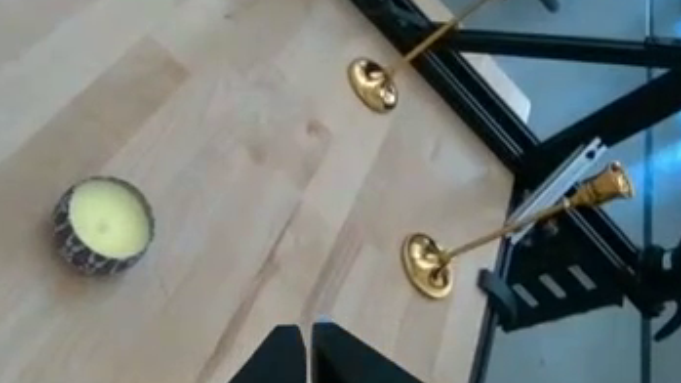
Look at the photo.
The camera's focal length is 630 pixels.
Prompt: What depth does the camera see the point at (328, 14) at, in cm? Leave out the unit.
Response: 71.5

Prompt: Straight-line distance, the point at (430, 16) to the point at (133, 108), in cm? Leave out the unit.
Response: 51.5

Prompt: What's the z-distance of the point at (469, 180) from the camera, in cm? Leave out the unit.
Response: 76.2

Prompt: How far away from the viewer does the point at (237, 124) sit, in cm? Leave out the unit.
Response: 54.1

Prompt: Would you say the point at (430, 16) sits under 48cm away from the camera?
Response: No

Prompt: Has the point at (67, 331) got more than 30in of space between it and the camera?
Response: No

